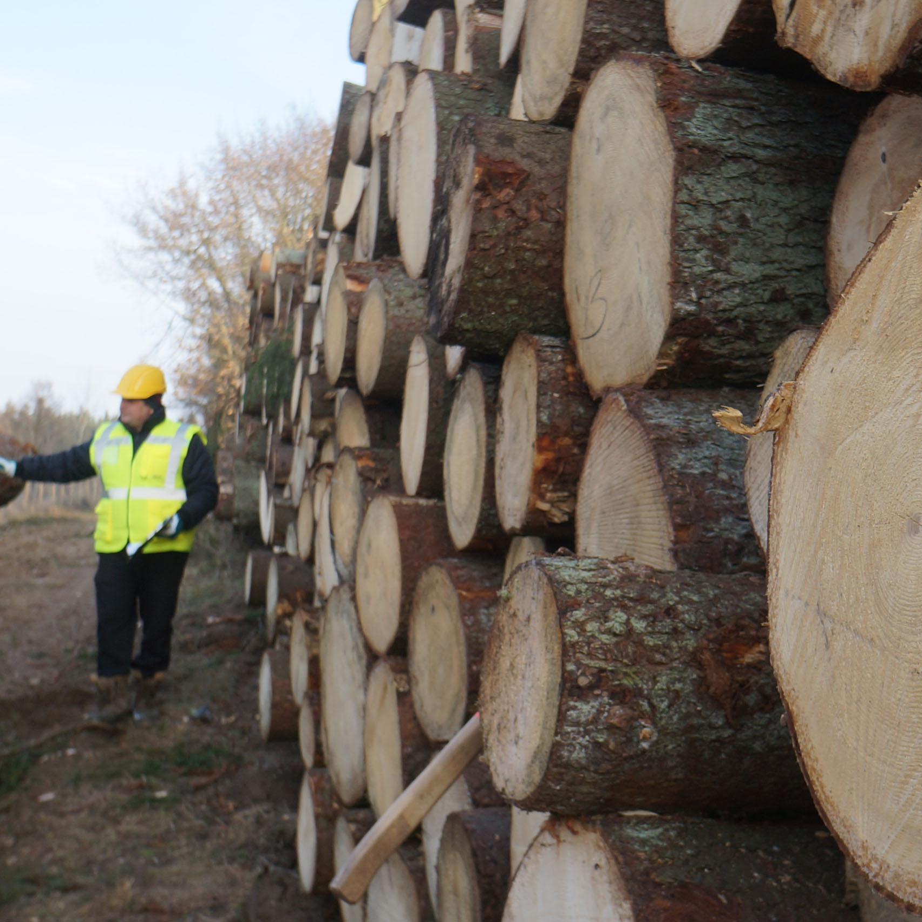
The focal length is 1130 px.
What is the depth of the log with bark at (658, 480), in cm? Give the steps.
Edge pixels: (575, 541), (758, 542)
Physical size: about 30.0 cm
Size in the image = sqrt((758 - 575)^2 + (542 - 541)^2) = 183 px
Depth = focal length * physical size / size in the image = 1130 * 30.0 / 183 = 185.2 cm
